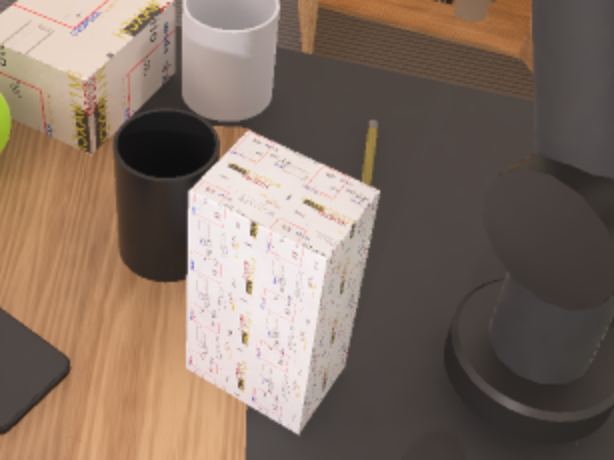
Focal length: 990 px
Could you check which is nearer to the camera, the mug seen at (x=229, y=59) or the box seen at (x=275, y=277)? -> the box
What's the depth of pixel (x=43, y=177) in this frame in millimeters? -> roughly 799 mm
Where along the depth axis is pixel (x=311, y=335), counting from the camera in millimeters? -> roughly 587 mm
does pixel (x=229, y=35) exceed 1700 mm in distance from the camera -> nope
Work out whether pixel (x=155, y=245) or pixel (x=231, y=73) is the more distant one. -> pixel (x=231, y=73)
